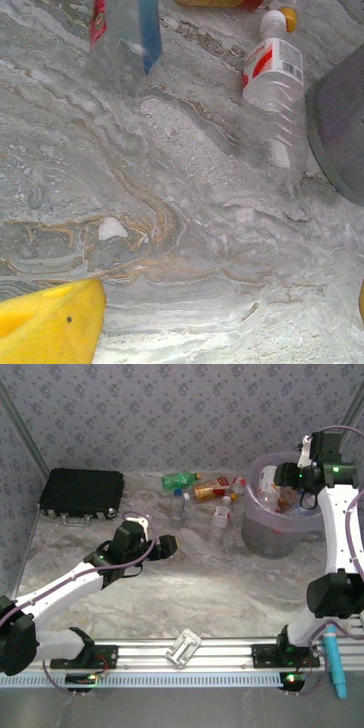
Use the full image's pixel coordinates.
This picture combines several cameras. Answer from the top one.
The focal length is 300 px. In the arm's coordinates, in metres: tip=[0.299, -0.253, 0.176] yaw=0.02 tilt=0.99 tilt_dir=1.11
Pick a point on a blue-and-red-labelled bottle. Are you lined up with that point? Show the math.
Blue-and-red-labelled bottle: at (125, 39)
Spot straight below the gripper: (106, 298)
Gap right in the image ≈ -0.027 m (measured in the arm's xy plane; from this camera angle, the point appears right of the landing spot)
Gap up in the image ≈ 0.185 m
Image right, in the arm's axes = (cos(yaw), sin(yaw)) = (cos(0.02), sin(0.02)) = (1.000, 0.020)
Image up, in the arm's axes = (-sin(yaw), cos(yaw)) = (-0.020, 1.000)
Move = gap right · image right + gap up · image up = -0.027 · (1.000, 0.020) + 0.185 · (-0.020, 1.000) = (-0.031, 0.184) m
Goal = tip + move = (0.299, -0.253) + (-0.031, 0.184) = (0.268, -0.069) m
Length of the move = √((-0.031)² + 0.184²) = 0.187 m
Lined up (within 0.02 m)? 0.187 ≥ 0.02, so no
